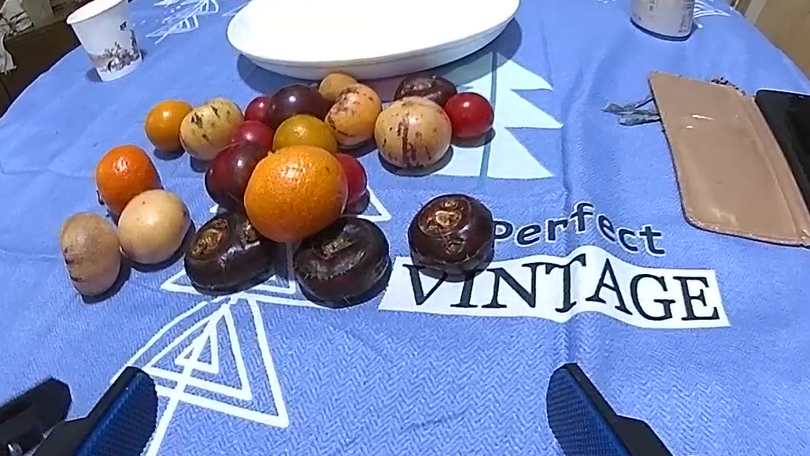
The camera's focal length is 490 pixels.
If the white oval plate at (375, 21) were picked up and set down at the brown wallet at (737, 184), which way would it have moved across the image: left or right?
right
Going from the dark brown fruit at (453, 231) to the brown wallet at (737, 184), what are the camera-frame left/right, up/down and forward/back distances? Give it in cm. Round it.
right 18 centimeters, up 3 centimeters and forward 1 centimeter
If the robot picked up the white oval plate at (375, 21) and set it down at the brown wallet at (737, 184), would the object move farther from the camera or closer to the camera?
closer
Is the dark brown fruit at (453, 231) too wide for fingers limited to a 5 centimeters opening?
no
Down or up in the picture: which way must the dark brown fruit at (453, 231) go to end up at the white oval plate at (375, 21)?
up
